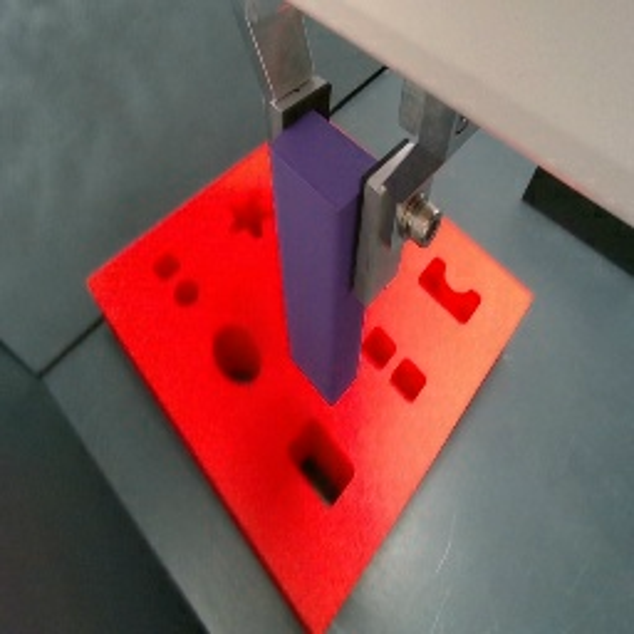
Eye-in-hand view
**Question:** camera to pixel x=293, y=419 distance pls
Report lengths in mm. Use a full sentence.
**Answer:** Along the camera's viewing axis, pixel x=293, y=419 is 236 mm out.

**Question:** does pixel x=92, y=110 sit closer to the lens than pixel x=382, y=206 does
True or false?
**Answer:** False.

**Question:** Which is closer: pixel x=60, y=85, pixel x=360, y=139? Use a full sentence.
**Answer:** Between pixel x=60, y=85 and pixel x=360, y=139, the lens is nearest to pixel x=60, y=85.

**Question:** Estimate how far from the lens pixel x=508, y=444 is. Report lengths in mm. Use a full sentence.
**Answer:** The z-distance from the camera to pixel x=508, y=444 is 288 mm.

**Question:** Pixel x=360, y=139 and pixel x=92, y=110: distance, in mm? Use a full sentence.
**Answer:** The segment joining pixel x=360, y=139 and pixel x=92, y=110 has a length of 263 mm.

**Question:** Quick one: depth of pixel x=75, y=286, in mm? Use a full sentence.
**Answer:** The distance between the lens and pixel x=75, y=286 is 303 mm.

